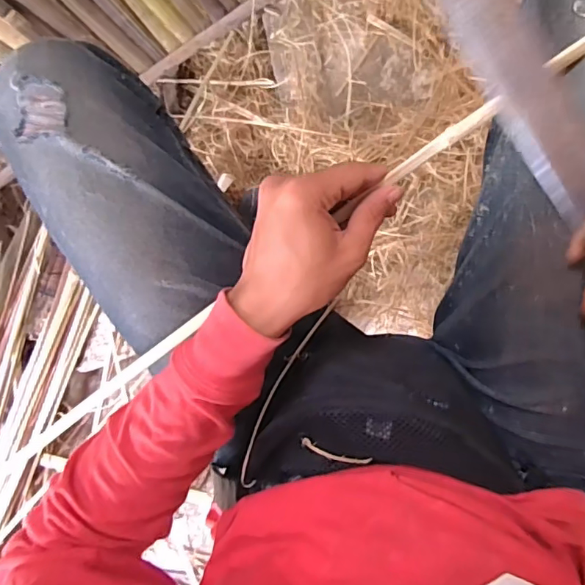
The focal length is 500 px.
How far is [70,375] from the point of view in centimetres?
90.1

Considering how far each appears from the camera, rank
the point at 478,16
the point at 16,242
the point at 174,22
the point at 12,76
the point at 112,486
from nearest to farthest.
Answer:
the point at 478,16 → the point at 112,486 → the point at 12,76 → the point at 174,22 → the point at 16,242

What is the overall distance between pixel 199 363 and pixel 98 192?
0.18 meters

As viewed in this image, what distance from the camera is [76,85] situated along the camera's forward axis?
16.47 inches

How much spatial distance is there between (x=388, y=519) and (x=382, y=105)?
2.107 ft

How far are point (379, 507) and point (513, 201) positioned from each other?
25.4cm

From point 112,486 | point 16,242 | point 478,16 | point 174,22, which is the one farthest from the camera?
point 16,242

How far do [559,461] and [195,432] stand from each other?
0.29 metres

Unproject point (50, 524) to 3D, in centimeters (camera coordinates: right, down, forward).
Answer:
(-16.5, 15.9, 37.1)

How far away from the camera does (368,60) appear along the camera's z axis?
0.83m

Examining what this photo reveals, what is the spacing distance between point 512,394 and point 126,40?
75.7cm

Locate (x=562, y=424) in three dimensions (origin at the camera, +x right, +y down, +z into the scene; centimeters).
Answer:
(21.6, 10.5, 38.6)

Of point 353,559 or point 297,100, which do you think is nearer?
point 353,559

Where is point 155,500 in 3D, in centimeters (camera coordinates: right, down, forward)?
(-9.6, 14.9, 37.8)

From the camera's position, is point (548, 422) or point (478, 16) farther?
point (548, 422)

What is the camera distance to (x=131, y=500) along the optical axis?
14.35 inches

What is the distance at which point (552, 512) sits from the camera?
0.39m

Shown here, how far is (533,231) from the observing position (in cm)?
35.6

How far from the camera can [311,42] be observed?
85.0cm

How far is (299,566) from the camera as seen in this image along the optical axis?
1.293 ft

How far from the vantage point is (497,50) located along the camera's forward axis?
1.035ft

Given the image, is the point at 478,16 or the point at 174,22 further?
the point at 174,22

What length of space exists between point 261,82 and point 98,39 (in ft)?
0.85
